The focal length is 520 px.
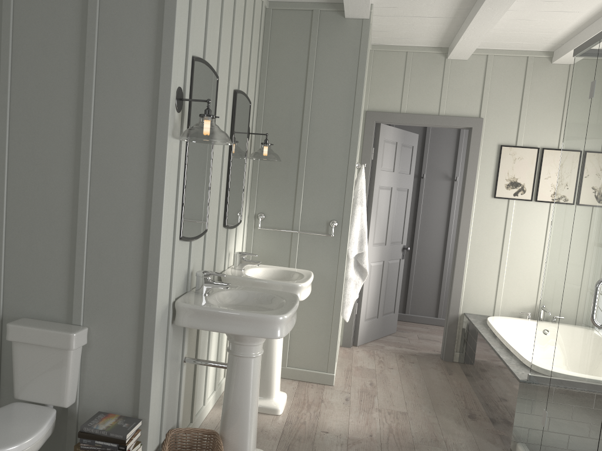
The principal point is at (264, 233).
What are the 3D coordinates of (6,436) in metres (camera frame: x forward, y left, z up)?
(1.99, 0.99, -0.78)

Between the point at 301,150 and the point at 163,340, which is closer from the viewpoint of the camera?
the point at 163,340

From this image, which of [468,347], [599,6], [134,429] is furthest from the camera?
[468,347]

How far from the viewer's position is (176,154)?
7.54ft

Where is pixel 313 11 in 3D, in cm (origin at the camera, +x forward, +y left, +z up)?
(371, -35, 159)

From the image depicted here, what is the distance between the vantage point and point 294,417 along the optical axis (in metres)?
3.34

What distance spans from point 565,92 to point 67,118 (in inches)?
161

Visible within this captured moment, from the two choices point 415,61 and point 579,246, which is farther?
point 415,61

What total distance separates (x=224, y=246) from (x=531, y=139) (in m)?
2.95

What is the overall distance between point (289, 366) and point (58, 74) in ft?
8.75

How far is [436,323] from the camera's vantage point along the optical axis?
236 inches

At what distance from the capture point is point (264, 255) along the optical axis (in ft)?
12.9

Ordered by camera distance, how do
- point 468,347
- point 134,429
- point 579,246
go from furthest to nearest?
point 468,347, point 579,246, point 134,429

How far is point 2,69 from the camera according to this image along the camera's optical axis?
2.27m

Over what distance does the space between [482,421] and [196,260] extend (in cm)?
229

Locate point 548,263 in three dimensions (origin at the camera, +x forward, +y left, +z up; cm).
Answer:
(293, -160, -17)

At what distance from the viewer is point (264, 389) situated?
3.38 meters

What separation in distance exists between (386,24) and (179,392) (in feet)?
10.3

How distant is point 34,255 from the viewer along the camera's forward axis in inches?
91.6

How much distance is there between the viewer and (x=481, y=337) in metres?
4.00

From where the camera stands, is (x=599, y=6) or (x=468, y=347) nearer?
(x=599, y=6)

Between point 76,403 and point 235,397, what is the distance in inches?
29.2

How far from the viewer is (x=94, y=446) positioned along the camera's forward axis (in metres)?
2.14
